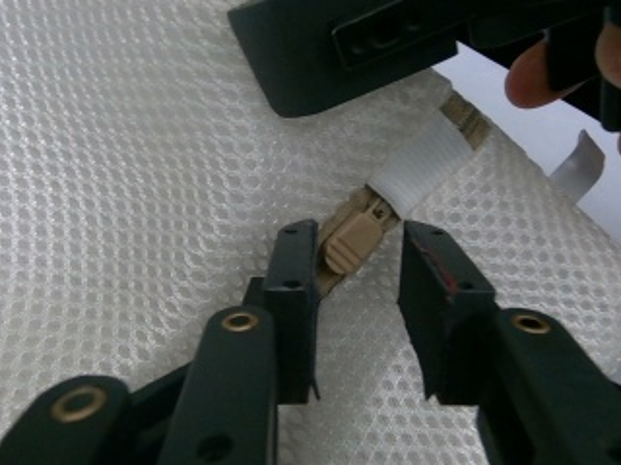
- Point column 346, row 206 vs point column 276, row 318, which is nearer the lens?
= point column 276, row 318
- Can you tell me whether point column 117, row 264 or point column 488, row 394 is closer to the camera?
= point column 488, row 394
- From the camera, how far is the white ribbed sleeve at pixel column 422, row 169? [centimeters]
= 12.1
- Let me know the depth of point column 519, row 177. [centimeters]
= 12.1
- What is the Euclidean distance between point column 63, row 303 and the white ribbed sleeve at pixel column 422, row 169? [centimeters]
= 10.8
